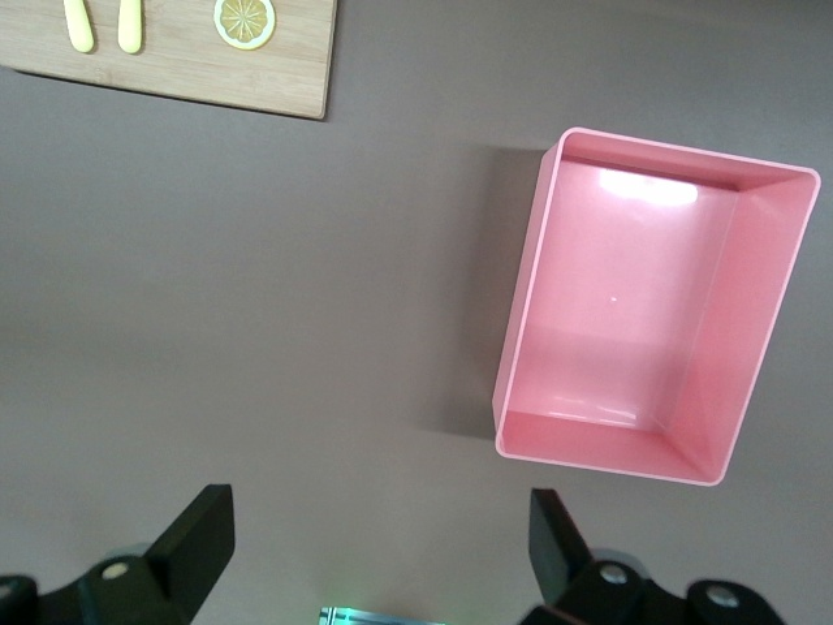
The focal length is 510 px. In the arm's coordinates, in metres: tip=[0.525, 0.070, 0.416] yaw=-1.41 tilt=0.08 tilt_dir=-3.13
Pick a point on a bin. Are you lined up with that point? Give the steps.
Bin: at (521, 324)
Where the gripper would land: (411, 294)
Offset right in the image: about 0.109 m
Offset up in the image: about -0.017 m
Image right, in the arm's axes = (cos(yaw), sin(yaw)) = (cos(-1.41), sin(-1.41)) = (0.160, -0.987)
Image up, in the arm's axes = (-sin(yaw), cos(yaw)) = (0.987, 0.160)
Move = offset right * image right + offset up * image up = 0.109 * (0.160, -0.987) + (-0.017) * (0.987, 0.160) = (0.001, -0.110) m
Goal = tip + move = (0.525, 0.070) + (0.001, -0.110) = (0.526, -0.040) m
Distance to move = sqrt(0.001^2 + (-0.110)^2) = 0.110 m
Lined up (within 0.02 m)? 0.110 >= 0.02, so no
